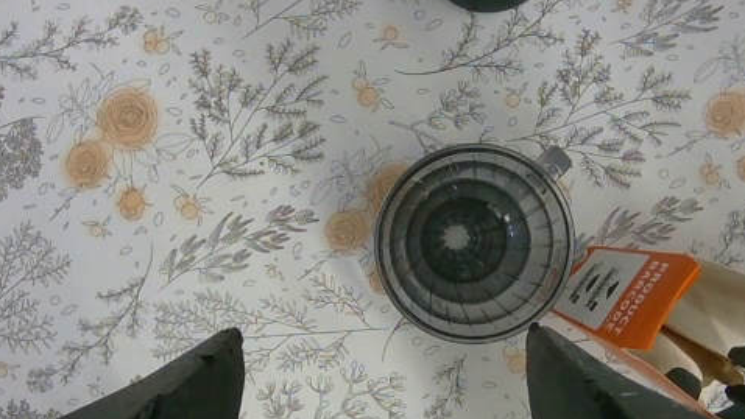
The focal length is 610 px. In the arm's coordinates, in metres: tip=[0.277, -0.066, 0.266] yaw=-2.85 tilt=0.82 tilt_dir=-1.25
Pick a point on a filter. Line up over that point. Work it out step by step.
Filter: pixel (473, 229)
Where the gripper would land: (396, 284)
Gap right in the picture ≈ 0.048 m
Gap up in the picture ≈ 0.029 m
Picture right, in the arm's axes = (cos(yaw), sin(yaw)) = (cos(-2.85), sin(-2.85)) = (-0.958, -0.287)
Picture up, in the arm's axes = (-sin(yaw), cos(yaw)) = (0.287, -0.958)
Move = gap right * picture right + gap up * picture up = 0.048 * (-0.958, -0.287) + 0.029 * (0.287, -0.958) = (-0.038, -0.042) m
New position = tip + move = (0.277, -0.066) + (-0.038, -0.042) = (0.239, -0.108) m
Distance to move = sqrt((-0.038)^2 + (-0.042)^2) = 0.057 m
Lined up before the move (within 0.02 m)? 0.057 >= 0.02, so no
